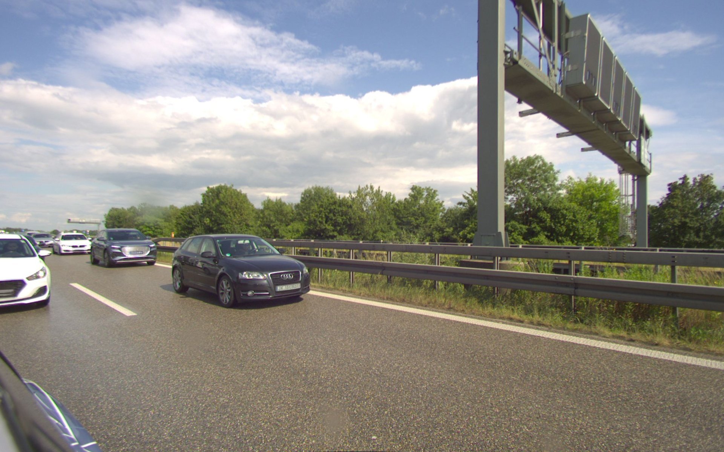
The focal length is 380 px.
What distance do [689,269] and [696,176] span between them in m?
38.3

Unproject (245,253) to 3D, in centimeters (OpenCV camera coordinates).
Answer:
(-279, 71, 948)

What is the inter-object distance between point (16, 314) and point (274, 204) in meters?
53.8

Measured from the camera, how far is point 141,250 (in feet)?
53.1

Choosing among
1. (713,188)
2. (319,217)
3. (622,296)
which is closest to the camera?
(622,296)

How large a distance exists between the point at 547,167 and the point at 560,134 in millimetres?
19918

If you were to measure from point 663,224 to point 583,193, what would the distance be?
6980mm

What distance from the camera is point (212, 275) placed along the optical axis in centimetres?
759

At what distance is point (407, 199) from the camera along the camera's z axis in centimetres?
4709

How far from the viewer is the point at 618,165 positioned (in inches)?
897

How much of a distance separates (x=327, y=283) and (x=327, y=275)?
0.91m

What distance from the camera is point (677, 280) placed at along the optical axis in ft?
17.3

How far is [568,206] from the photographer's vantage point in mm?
31843

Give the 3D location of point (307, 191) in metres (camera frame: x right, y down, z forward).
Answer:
(-7.72, -4.99, 58.86)

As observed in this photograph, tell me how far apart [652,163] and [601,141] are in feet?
21.4

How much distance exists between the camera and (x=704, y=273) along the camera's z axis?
18.9 feet

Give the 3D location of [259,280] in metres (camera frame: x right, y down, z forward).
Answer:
(-1.92, 1.07, 7.42)

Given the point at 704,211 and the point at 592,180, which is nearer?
the point at 704,211

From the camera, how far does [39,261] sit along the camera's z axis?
7.66m

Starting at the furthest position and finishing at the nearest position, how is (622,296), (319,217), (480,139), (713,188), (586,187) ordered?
(319,217)
(586,187)
(713,188)
(480,139)
(622,296)

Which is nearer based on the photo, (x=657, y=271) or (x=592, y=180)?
(x=657, y=271)

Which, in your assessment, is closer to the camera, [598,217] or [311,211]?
[598,217]

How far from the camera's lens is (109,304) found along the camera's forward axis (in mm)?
7622
